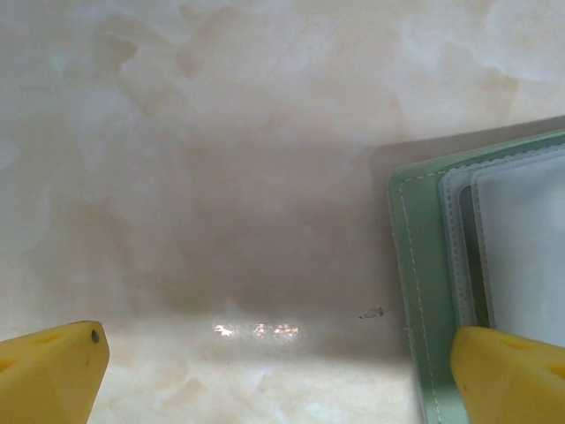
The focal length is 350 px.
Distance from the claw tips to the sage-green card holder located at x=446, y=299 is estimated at 4.8 cm.
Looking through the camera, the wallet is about 8.9 cm away.
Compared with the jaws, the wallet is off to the right.
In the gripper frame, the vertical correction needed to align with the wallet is 3.2 cm up.
